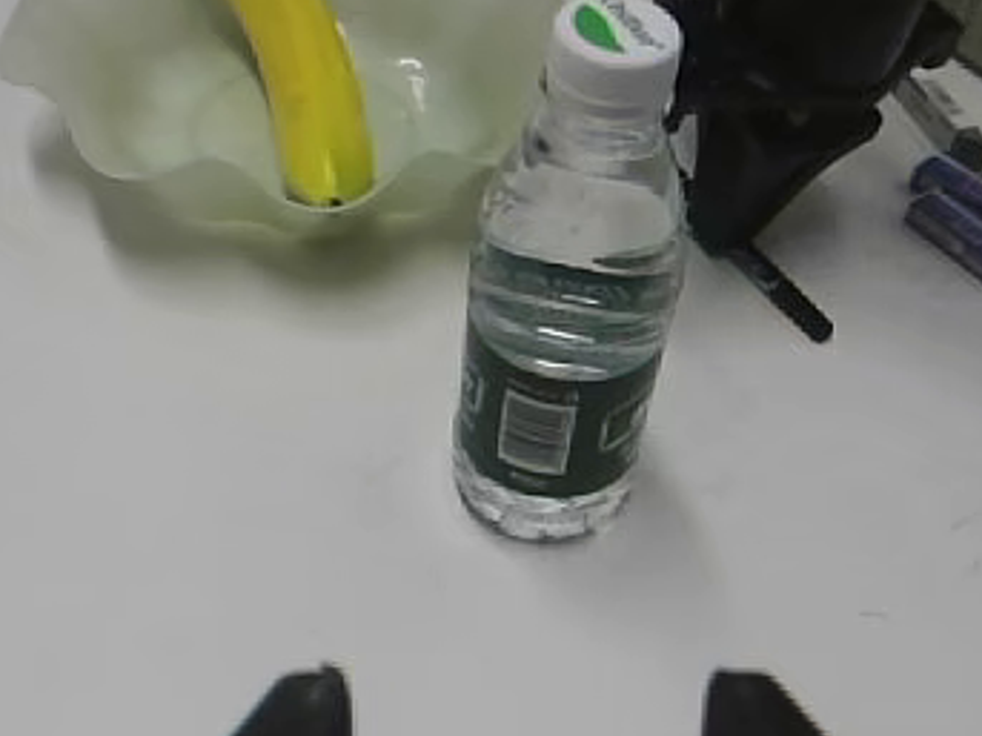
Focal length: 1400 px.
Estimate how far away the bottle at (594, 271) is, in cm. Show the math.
True size ≈ 5.6 cm
Endpoints: (477, 248), (679, 289)
Apparent size = √((679 − 477)² + (289 − 248)²) = 206 px
Depth = focal length × true size ÷ apparent size = 1400 × 5.6 ÷ 206 = 38.1 cm
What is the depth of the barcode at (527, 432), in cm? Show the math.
True size ≈ 2.0 cm
Endpoints: (502, 427), (572, 441)
Apparent size = √((572 − 502)² + (441 − 427)²) = 71 px
Depth = focal length × true size ÷ apparent size = 1400 × 2.0 ÷ 71 = 39.4 cm
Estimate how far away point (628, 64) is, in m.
0.32
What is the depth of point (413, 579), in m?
0.42
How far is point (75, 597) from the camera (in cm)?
41.1
